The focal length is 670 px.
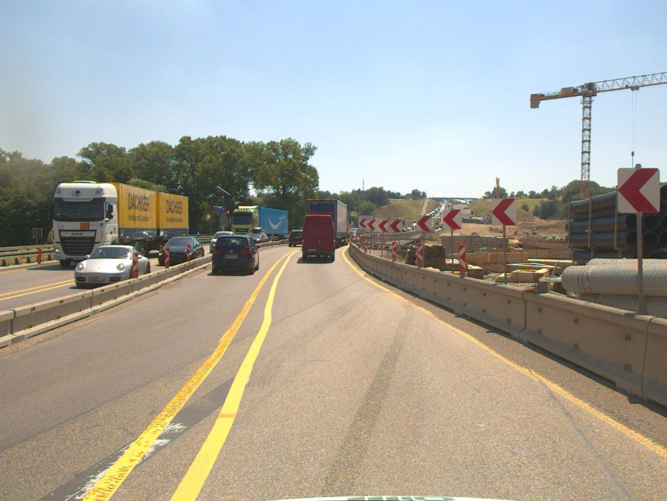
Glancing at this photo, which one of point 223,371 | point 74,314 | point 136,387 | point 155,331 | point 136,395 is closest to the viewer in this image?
point 136,395

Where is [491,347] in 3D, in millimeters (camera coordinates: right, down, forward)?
(2391, 1399, 10072)

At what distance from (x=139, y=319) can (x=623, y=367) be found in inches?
382

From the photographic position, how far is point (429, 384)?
740 centimetres

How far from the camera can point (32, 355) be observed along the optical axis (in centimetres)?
969

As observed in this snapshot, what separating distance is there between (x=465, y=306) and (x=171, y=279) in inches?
510

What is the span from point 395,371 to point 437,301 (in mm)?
9469

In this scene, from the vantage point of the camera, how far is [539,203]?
13038 mm

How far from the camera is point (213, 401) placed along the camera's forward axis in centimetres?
652

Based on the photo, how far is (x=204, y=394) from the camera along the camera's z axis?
6969mm

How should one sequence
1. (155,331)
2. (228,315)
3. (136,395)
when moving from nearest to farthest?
(136,395) → (155,331) → (228,315)

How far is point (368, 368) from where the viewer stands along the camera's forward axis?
8412 mm

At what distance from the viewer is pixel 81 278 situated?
26583 millimetres

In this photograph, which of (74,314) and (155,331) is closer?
(155,331)

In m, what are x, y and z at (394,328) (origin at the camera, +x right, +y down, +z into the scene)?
(1.13, 1.36, 12.30)

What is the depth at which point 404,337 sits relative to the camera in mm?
10989

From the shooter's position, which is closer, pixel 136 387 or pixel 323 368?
pixel 136 387

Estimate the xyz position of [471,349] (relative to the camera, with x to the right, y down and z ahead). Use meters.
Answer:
(2.03, 1.39, 9.83)

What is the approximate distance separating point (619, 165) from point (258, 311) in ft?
31.4

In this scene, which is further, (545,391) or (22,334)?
(22,334)

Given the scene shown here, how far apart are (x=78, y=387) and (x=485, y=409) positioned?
14.4ft

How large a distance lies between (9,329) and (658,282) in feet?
31.4

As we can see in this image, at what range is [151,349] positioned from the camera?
32.9 ft
